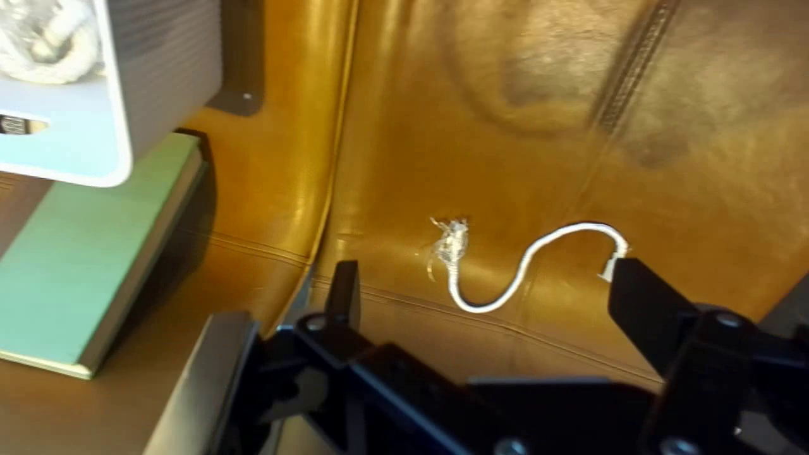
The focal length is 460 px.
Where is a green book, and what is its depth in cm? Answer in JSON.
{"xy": [95, 253], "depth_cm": 37.7}
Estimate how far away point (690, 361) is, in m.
0.090
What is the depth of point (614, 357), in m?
0.458
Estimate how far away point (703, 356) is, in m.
0.092
